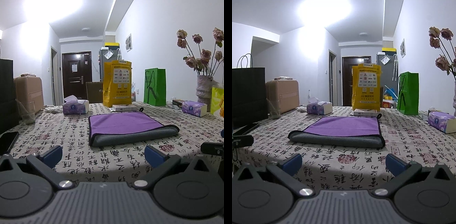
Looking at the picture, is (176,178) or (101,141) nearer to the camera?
(176,178)

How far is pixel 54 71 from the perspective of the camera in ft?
12.647

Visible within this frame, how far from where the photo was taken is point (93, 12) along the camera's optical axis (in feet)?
8.138

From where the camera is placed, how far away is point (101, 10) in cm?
243.3

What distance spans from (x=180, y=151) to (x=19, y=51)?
351.8 cm

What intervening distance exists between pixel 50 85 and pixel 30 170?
3.719 m

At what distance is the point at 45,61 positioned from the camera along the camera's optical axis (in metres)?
2.770

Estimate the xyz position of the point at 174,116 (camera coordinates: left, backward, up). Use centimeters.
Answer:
(-32.2, -60.9, -2.1)

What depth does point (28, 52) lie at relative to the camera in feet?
7.768

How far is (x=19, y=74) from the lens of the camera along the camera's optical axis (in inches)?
94.78

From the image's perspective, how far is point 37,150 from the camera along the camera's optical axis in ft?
0.982

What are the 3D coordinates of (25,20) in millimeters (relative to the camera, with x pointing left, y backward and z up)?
(2147, -2092, 2374)

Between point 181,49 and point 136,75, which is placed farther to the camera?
point 136,75

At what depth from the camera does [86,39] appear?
4.199 m

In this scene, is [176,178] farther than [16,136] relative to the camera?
No

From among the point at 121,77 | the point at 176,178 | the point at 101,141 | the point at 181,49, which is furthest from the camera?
the point at 181,49

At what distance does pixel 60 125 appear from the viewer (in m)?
0.494

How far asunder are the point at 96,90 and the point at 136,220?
4.978 ft

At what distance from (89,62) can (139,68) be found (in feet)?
10.119

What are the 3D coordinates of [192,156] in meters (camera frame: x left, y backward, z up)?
(-0.212, -0.274, -0.114)

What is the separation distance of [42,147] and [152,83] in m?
0.799

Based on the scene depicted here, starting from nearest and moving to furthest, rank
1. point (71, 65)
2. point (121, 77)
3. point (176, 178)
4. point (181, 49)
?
point (176, 178) → point (121, 77) → point (181, 49) → point (71, 65)
